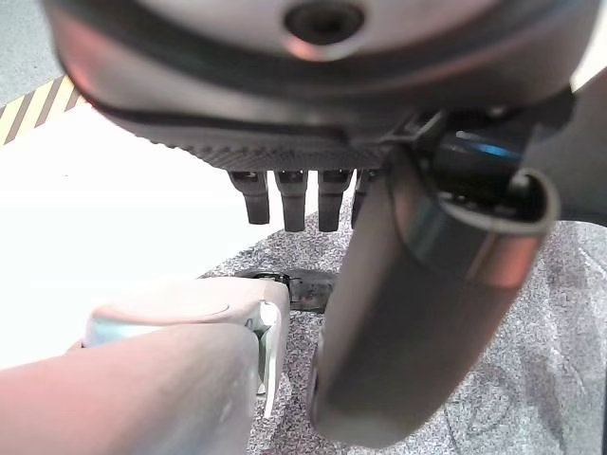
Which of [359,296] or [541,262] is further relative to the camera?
[541,262]

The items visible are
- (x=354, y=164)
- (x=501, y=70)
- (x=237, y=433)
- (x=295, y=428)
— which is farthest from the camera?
(x=295, y=428)

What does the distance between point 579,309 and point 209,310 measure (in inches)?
24.62

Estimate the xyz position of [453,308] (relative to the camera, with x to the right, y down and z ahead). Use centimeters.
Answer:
(2.7, 1.4, 5.6)

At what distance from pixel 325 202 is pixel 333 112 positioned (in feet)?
0.359

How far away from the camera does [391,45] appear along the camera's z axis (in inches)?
1.80

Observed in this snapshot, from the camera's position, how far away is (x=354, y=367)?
0.233ft

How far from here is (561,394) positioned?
1.578 ft

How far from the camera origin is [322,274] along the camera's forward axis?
467 mm

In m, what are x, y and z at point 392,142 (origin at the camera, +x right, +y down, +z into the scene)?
(0.016, -0.021, 0.062)

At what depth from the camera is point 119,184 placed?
493 millimetres

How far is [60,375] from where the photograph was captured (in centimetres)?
8.4

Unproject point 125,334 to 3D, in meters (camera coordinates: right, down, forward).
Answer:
(-0.095, 0.047, 0.143)

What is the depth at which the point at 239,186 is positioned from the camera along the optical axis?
131mm

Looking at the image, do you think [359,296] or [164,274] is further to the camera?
[164,274]

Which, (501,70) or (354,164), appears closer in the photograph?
(501,70)

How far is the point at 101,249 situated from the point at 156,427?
501 millimetres

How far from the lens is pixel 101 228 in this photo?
480mm

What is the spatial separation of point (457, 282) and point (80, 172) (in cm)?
62.6

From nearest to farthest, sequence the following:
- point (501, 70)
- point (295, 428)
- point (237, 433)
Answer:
point (501, 70) < point (237, 433) < point (295, 428)

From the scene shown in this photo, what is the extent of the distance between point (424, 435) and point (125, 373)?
50.9 cm

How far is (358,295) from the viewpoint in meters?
0.066

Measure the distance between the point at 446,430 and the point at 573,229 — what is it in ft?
1.404
